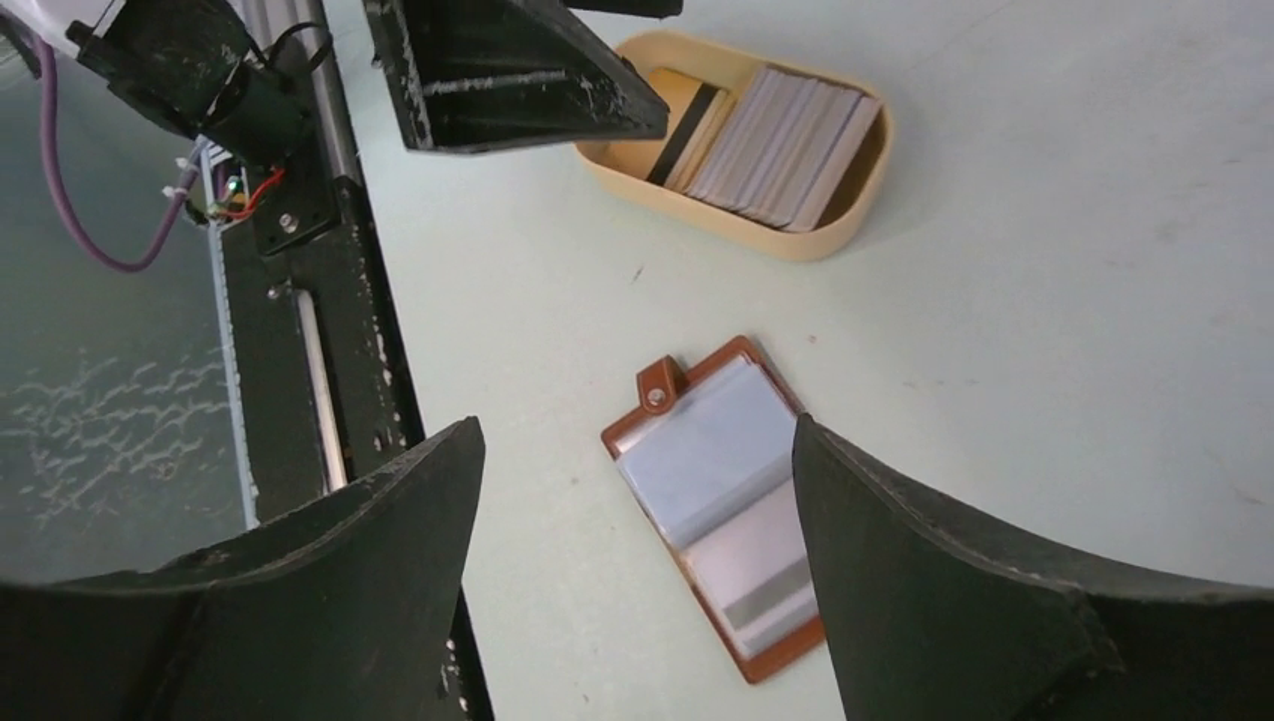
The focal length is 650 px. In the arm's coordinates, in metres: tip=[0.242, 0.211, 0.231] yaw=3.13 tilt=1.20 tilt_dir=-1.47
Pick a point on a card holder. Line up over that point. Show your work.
Card holder: pixel (696, 443)
Going straight down, the gripper lands at: (744, 503)
Error right in the image ≈ -0.025 m
Error up in the image ≈ 0.033 m
Image right, in the arm's axes = (cos(yaw), sin(yaw)) = (cos(3.13), sin(3.13)) = (-1.000, 0.012)
Image up, in the arm's axes = (-sin(yaw), cos(yaw)) = (-0.012, -1.000)
Move = error right × image right + error up × image up = -0.025 × (-1.000, 0.012) + 0.033 × (-0.012, -1.000) = (0.025, -0.033) m
Target = tip + move = (0.242, 0.211) + (0.025, -0.033) = (0.267, 0.178) m
Length of the move = √(0.025² + (-0.033)²) = 0.041 m
Lined up to begin with (within 0.02 m)? 0.041 ≥ 0.02, so no
